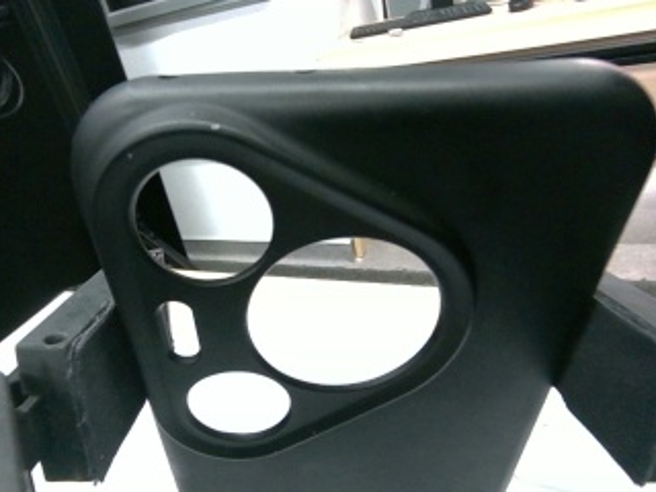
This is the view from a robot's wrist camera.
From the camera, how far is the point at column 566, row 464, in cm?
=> 28.5 cm
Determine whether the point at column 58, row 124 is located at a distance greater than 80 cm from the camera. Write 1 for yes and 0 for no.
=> 1
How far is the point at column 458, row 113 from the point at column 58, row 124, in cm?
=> 168.6 cm
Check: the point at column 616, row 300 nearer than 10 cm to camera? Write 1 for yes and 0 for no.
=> 1
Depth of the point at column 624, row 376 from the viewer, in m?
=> 0.071 m
